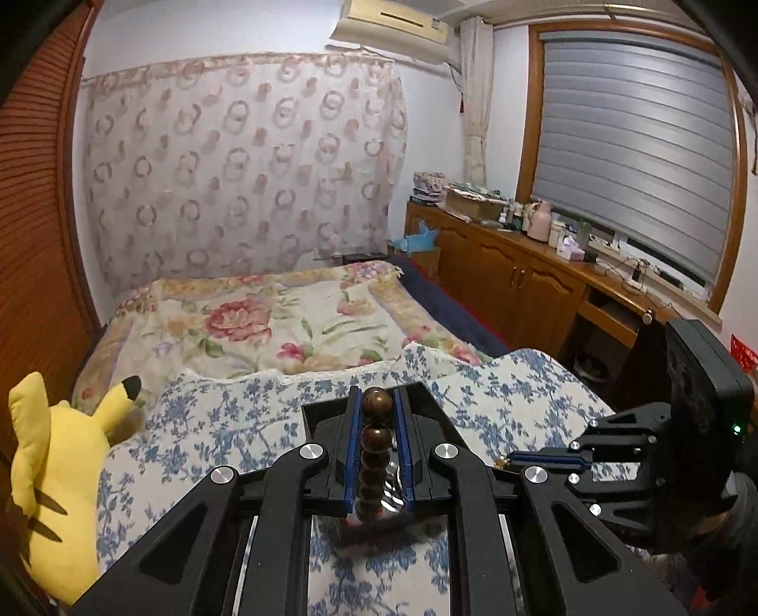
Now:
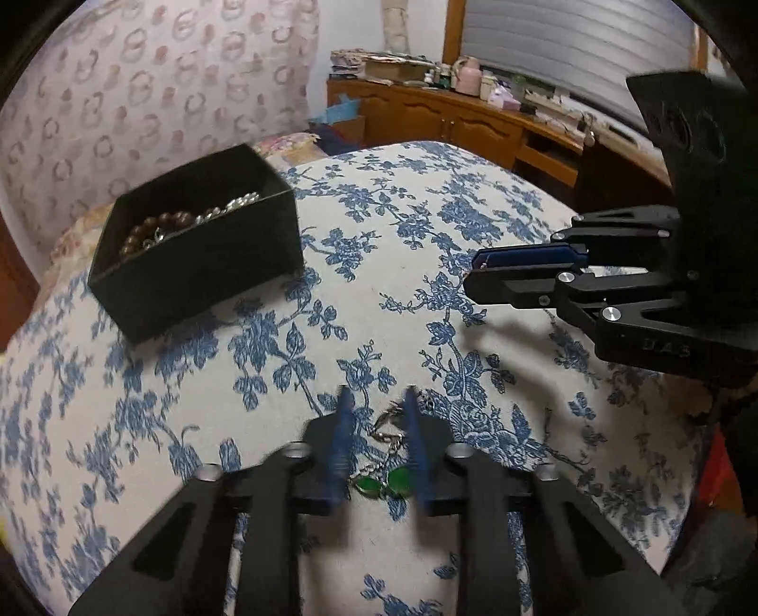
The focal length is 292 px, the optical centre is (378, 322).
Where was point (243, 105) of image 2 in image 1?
[329, 213]
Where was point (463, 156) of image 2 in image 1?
[555, 371]
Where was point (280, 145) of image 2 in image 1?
[365, 272]
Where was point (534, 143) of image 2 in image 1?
[595, 299]
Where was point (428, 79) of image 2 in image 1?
[502, 219]
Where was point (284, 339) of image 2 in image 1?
hidden
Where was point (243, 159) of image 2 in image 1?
[416, 394]
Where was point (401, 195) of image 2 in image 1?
[519, 432]
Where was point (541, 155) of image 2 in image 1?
[599, 312]
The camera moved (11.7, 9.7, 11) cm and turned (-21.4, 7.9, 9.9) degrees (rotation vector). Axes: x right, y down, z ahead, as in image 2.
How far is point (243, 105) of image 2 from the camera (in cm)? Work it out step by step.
Match in image 1: (329, 213)
Lens distortion: too large to triangulate
Estimated depth ≈ 136.8 cm
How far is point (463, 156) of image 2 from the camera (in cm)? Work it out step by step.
Match in image 1: (555, 371)
Lens distortion: too large to triangulate
Estimated depth ≈ 33.9 cm
